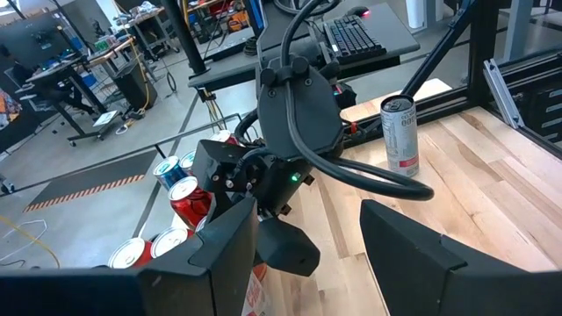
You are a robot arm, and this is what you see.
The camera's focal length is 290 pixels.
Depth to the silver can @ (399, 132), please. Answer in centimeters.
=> 48.8 centimeters
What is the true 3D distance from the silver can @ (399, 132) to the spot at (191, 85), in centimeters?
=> 80.5 centimeters
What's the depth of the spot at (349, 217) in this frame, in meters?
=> 0.526 meters
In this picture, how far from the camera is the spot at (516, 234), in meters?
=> 0.406 meters
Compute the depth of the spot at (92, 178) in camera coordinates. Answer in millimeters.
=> 3023 millimeters
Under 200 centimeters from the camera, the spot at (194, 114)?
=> no
